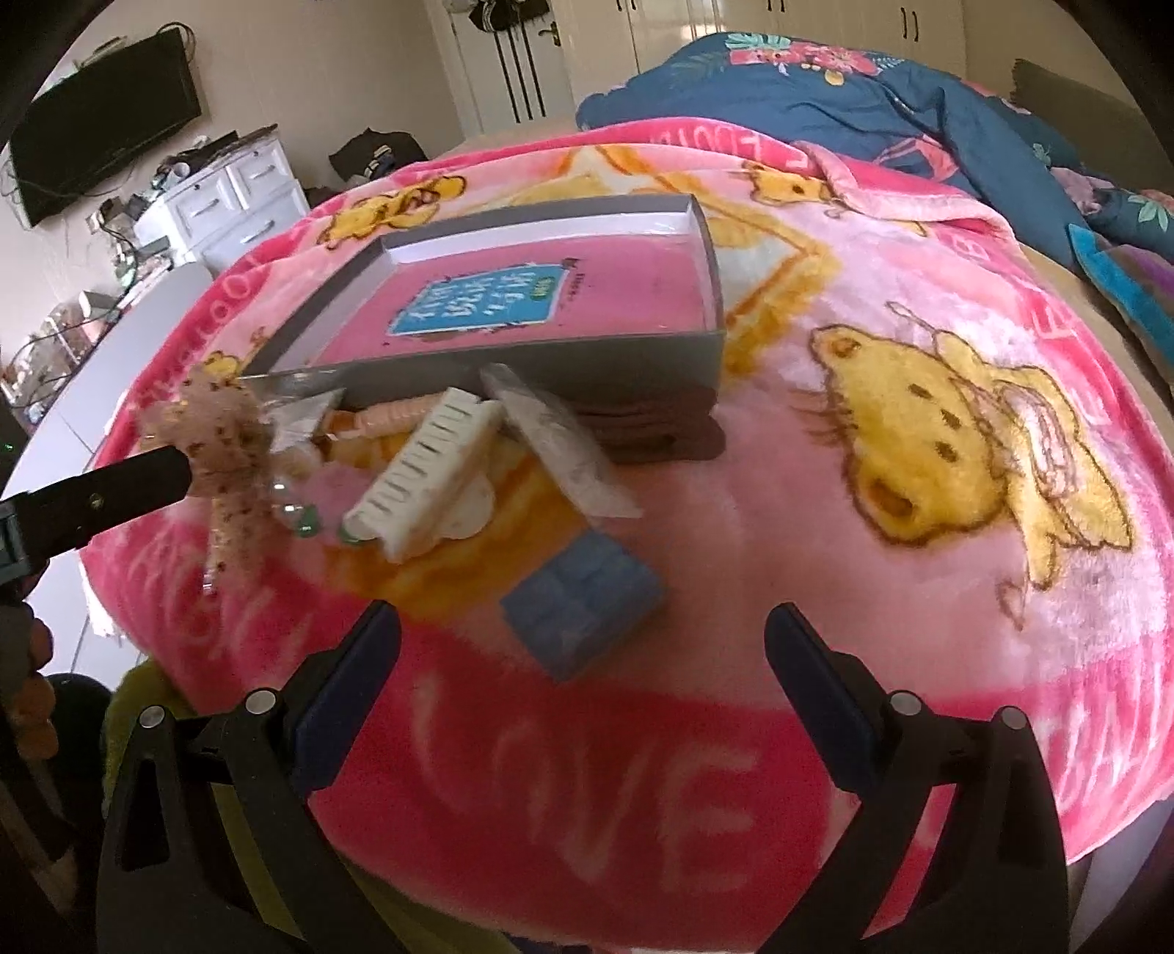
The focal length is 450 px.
Let's figure out how wide the small blue box is. Give it in cm. Format: JSON
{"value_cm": 4.3}
